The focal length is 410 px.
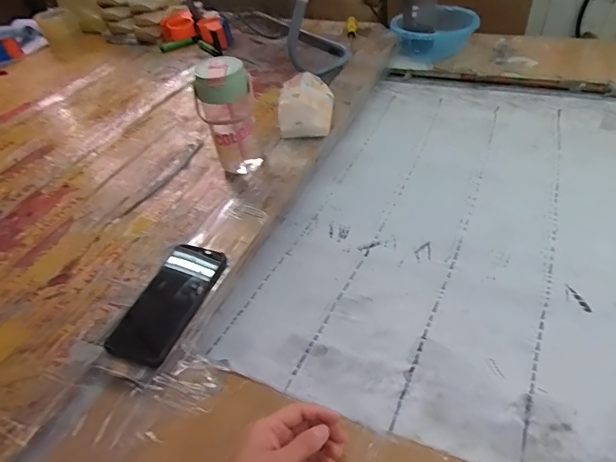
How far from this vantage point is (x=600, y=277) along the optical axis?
0.541 metres

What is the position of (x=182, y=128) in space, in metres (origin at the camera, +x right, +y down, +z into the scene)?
(-0.257, -0.213, 0.862)

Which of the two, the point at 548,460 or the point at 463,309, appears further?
the point at 463,309

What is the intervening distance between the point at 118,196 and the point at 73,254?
0.465 feet

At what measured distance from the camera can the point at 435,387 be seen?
1.540ft

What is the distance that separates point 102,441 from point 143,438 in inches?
1.63

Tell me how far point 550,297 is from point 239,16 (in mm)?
1162

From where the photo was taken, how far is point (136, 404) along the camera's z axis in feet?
1.526

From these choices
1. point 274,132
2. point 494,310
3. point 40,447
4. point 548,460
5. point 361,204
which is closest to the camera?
point 548,460

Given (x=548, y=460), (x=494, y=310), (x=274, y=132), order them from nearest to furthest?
1. (x=548, y=460)
2. (x=494, y=310)
3. (x=274, y=132)

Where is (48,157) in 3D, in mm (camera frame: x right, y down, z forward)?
(-518, -148, 853)

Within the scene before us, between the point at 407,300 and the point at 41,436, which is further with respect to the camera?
the point at 407,300

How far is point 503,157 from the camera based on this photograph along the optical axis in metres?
0.751

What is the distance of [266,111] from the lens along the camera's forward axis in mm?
914

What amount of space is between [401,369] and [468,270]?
0.186 metres

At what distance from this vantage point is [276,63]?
1.102 meters

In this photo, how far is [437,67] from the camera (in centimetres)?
100.1

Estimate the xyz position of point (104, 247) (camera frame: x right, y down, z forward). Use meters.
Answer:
(-0.310, 0.024, 0.650)

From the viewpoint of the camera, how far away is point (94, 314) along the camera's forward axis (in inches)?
21.92

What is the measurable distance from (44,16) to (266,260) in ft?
4.137

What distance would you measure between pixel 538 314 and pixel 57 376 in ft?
1.926

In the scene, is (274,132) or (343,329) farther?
(274,132)

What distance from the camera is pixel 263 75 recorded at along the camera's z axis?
1.028m
